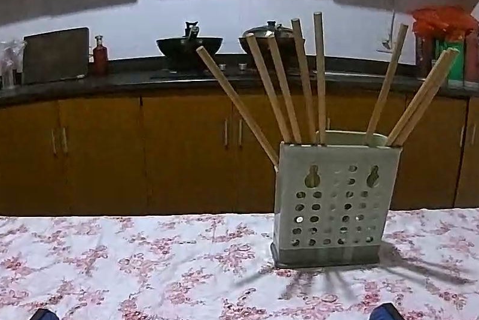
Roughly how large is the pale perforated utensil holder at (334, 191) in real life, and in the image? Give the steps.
True span ≈ 15.6 cm
Edge pixels: (332, 265), (340, 132)
Span in pixels = √((340 − 332)² + (265 − 132)²) = 133 px
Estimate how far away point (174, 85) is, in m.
1.46
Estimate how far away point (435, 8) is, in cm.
178.8
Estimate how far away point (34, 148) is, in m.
1.54
